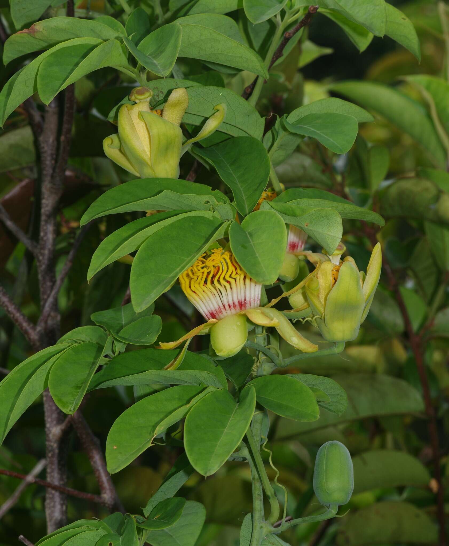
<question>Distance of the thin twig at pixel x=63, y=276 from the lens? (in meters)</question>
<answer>The depth is 0.48 m.</answer>
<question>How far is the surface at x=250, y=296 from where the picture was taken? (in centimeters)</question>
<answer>38 cm, roughly.</answer>
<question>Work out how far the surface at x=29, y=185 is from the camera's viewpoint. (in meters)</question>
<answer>0.60 m.</answer>
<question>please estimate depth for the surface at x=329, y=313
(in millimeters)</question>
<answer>Estimated at 377 mm.</answer>
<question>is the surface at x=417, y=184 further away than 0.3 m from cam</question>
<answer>yes</answer>
